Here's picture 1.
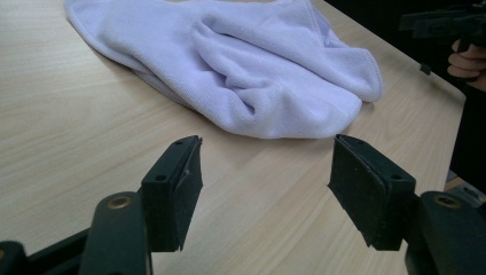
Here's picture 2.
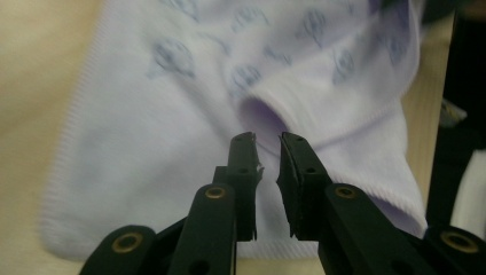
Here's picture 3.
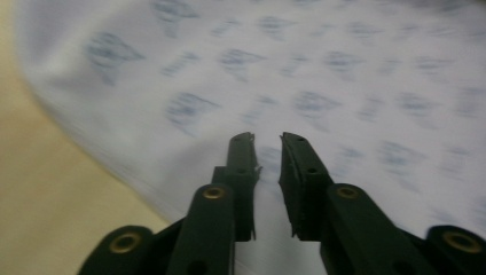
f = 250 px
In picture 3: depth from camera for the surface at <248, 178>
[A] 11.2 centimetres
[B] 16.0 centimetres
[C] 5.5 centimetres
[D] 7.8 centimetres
D
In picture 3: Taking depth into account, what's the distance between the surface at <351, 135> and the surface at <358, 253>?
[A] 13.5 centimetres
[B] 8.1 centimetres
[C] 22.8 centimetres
A
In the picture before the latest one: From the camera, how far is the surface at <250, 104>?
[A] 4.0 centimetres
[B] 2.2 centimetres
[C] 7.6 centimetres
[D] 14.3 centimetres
D
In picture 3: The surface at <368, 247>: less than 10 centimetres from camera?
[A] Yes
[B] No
A
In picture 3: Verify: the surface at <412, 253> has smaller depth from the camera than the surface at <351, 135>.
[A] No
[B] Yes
B
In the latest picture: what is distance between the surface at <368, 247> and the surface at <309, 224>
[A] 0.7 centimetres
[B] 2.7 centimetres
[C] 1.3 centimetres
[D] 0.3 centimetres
B
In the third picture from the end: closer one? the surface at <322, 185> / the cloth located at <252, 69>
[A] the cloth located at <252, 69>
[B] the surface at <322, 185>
B
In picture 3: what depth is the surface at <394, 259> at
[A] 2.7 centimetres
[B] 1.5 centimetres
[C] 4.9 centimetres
C
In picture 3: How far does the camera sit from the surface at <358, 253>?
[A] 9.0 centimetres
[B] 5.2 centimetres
B
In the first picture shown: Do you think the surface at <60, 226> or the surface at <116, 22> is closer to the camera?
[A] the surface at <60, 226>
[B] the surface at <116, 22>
A
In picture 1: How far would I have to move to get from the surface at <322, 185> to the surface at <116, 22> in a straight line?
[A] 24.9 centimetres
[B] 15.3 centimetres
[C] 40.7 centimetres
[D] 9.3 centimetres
A
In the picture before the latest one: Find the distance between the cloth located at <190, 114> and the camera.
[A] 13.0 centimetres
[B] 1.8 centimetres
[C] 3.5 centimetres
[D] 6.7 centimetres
A
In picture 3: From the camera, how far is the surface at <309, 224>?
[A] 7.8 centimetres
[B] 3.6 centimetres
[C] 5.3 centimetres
A
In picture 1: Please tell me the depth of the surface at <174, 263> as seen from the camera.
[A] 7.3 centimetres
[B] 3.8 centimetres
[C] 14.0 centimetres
C
